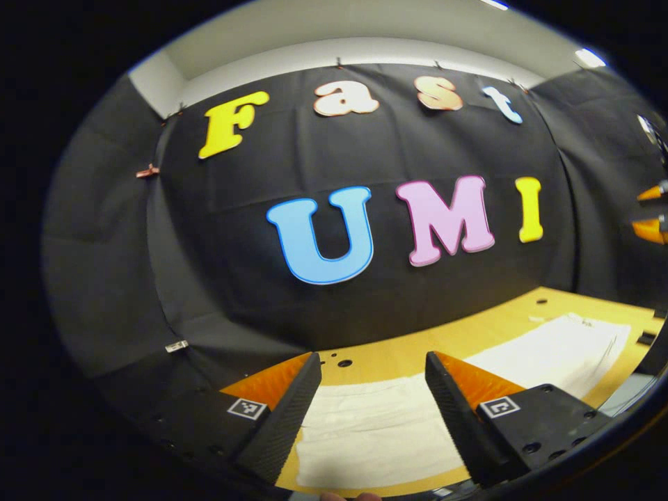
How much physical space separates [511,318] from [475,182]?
0.61m

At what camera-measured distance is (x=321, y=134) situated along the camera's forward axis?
60.8 cm

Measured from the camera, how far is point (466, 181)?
0.60 m

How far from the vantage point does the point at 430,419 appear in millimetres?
310

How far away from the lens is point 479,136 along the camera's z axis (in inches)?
21.36

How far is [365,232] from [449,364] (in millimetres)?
579

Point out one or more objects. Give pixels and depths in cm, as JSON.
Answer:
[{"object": "wooden table", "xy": [401, 355], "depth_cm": 65.4}]

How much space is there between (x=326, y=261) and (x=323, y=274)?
49mm

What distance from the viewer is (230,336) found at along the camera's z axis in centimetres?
70.2

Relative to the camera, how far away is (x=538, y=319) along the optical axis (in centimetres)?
51.9

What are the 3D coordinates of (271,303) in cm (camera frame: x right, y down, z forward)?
(-21.9, 19.9, 72.1)

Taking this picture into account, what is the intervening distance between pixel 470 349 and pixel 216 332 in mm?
867

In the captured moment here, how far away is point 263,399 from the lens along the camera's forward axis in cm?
7.9

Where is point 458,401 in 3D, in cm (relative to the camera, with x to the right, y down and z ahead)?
(5.0, 7.5, 6.3)

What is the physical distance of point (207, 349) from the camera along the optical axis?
0.64 metres
